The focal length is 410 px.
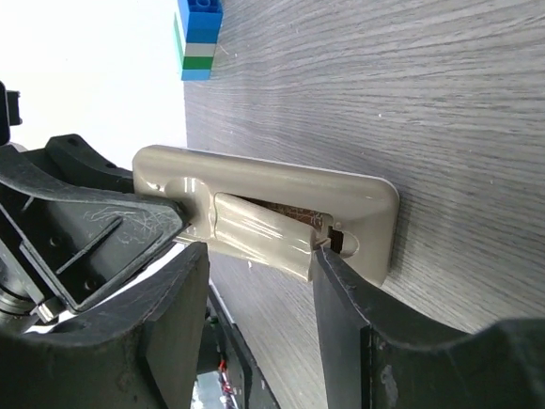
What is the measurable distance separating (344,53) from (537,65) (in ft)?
0.328

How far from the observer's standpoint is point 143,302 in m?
0.090

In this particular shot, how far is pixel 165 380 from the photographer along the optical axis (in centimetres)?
8.4

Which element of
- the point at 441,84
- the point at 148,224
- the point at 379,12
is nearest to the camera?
the point at 441,84

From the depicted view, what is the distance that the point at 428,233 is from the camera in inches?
6.03

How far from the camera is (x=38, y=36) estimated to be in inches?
23.68

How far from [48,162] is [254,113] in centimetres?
15.5

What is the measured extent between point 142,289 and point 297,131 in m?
0.175

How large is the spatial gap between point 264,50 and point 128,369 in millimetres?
269

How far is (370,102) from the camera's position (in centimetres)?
17.9

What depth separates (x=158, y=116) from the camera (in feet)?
2.267

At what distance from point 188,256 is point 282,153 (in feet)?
0.536

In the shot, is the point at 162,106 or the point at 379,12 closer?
the point at 379,12

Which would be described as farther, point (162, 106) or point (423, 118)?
point (162, 106)

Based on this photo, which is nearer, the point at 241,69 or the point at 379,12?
the point at 379,12

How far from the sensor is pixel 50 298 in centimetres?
21.2

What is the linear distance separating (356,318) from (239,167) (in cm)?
10.9

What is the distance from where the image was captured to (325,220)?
0.168m

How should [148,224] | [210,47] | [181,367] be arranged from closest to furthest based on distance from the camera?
[181,367], [148,224], [210,47]

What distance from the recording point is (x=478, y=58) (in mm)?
124

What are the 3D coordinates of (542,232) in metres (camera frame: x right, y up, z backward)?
(0.074, -0.008, -0.111)

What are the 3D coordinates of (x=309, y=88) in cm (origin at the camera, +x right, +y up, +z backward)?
(2.1, 6.5, -23.1)

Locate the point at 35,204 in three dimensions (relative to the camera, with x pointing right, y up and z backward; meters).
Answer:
(-0.126, 0.000, -0.212)
